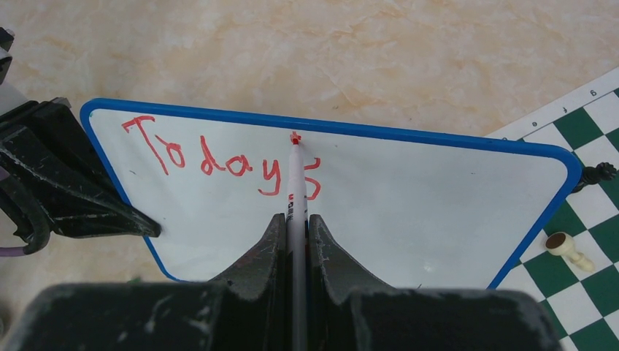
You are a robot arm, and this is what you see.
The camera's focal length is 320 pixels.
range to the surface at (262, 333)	2.0 inches.
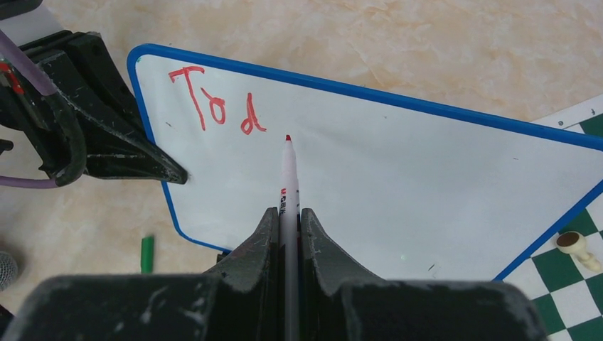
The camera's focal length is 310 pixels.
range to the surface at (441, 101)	13.6 inches.
